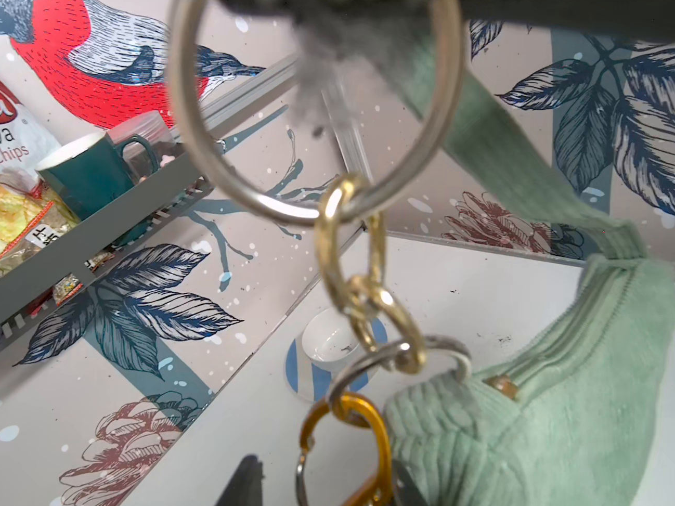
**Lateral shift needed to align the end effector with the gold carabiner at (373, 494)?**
Right: 0.013 meters

